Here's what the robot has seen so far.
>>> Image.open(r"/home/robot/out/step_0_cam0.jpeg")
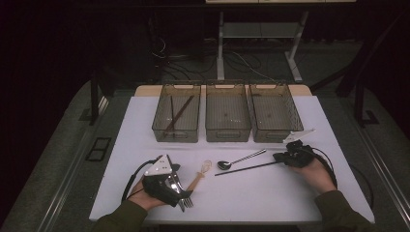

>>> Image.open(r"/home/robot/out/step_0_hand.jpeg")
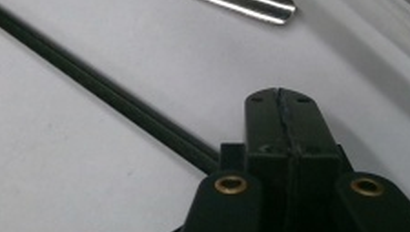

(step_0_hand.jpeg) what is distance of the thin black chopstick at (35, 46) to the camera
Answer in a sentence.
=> The depth of the thin black chopstick at (35, 46) is 5.1 inches.
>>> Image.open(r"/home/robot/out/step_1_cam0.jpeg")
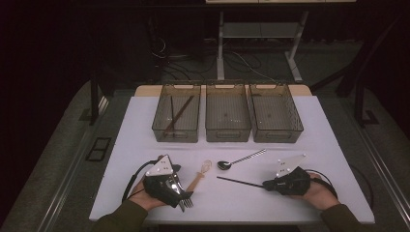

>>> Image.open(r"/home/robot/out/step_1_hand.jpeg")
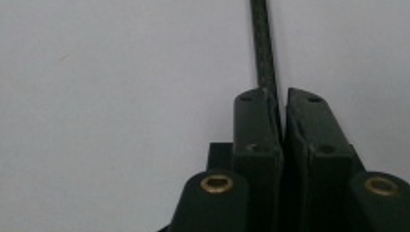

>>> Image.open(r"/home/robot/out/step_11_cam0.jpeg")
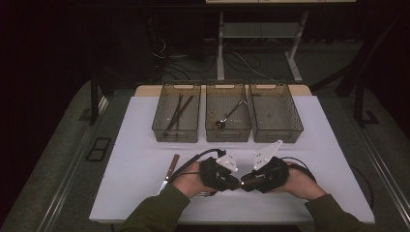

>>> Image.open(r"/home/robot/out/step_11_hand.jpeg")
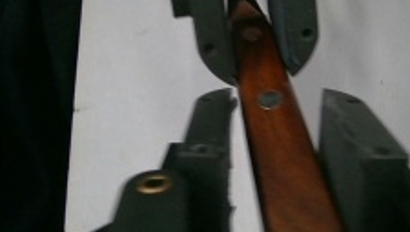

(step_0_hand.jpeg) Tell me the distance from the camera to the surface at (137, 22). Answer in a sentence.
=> Measured from the camera, the surface at (137, 22) is 5.0 inches away.
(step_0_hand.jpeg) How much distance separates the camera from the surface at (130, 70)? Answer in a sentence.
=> The distance from the camera to the surface at (130, 70) is 4.8 inches.
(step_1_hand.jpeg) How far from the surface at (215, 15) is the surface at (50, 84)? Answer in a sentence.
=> The Euclidean distance from the surface at (50, 84) to the surface at (215, 15) measures 2.2 inches.
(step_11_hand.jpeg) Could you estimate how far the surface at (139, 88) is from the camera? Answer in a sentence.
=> Seen from the camera, the surface at (139, 88) lies at a depth of 6.8 inches.
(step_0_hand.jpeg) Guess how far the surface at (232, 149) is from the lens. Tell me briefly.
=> The surface at (232, 149) is at a depth of 3.5 inches.
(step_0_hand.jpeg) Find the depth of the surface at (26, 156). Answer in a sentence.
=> The z-distance from the camera to the surface at (26, 156) is 4.7 inches.
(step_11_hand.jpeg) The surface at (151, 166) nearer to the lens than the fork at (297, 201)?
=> no
